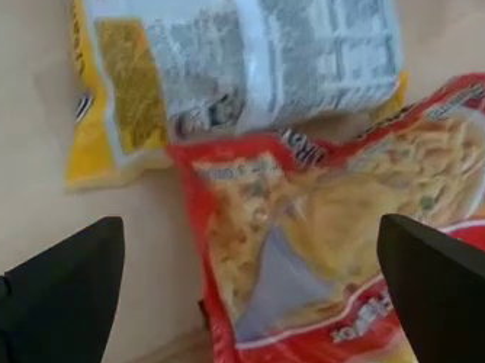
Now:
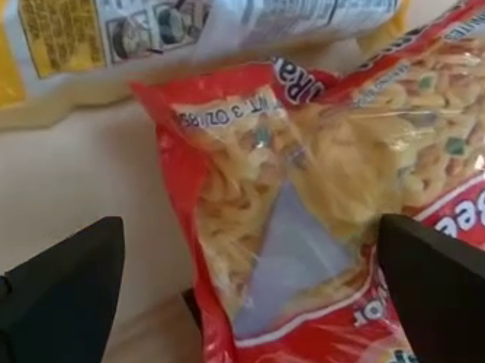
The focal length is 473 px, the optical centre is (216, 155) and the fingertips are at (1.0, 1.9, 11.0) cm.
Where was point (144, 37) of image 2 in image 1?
[197, 123]
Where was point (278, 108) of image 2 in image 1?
[275, 169]
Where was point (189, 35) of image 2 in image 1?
[230, 120]
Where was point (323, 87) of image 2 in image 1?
[326, 152]
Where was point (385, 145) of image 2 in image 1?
[369, 203]
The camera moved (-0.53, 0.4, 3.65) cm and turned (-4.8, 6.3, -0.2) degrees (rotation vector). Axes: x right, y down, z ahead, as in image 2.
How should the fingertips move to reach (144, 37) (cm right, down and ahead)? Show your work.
In image 1: (197, 123)
Lens distortion: small
Corrected for the turn = (197, 123) rotated by (4.8, -6.3, 0.2) degrees = (144, 82)
Parallax in y = 82 - 37 = 45 px
Pixels from centre = 82 - 155 = -73 px
Depth = (focal length * move down - pixels from centre * move ahead) / parallax = (473 * 0.4 - (-73) * 3.65) / 45 = (189.2 - (-266.45)) / 45 = 455.65 / 45 = 10.1 cm
Right of the camera = (x - centre x) * depth / focal length = (144 - 216) * 10.1 / 473 = -1.5 cm
Down from the camera = (y - centre y) * depth / focal length = (37 - 155) * 10.1 / 473 = -2.5 cm
Offset = (right, down, depth) - fingertips = (-1.5, -2.5, 10.1) - (1.0, 1.9, 11.0) = (-2.5, -4.4, -0.9) cm
Between the fingers? no
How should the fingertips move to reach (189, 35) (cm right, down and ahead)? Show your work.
In image 1: (230, 120)
Lens distortion: small
Corrected for the turn = (230, 120) rotated by (4.8, -6.3, 0.2) degrees = (178, 80)
Parallax in y = 80 - 35 = 45 px
Pixels from centre = 80 - 155 = -75 px
Depth = (focal length * move down - pixels from centre * move ahead) / parallax = (473 * 0.4 - (-75) * 3.65) / 45 = (189.2 - (-273.75)) / 45 = 462.95 / 45 = 10.3 cm
Right of the camera = (x - centre x) * depth / focal length = (189 - 216) * 10.3 / 473 = -0.6 cm
Down from the camera = (y - centre y) * depth / focal length = (35 - 155) * 10.3 / 473 = -2.6 cm
Offset = (right, down, depth) - fingertips = (-0.6, -2.6, 10.3) - (1.0, 1.9, 11.0) = (-1.6, -4.5, -0.7) cm
Between the fingers? no
